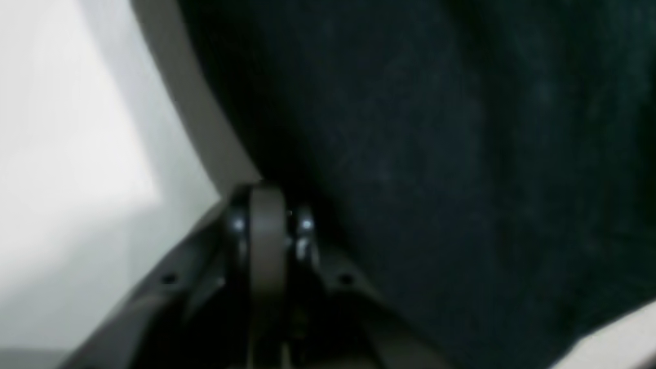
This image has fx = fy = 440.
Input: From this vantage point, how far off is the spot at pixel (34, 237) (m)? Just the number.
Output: 0.099
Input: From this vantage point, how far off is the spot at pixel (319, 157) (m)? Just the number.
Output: 0.117
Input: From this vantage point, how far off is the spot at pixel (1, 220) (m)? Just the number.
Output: 0.096
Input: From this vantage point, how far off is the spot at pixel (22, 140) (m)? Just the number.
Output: 0.099
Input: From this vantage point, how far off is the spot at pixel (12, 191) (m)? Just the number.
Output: 0.097
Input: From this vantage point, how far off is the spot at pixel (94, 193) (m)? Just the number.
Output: 0.105
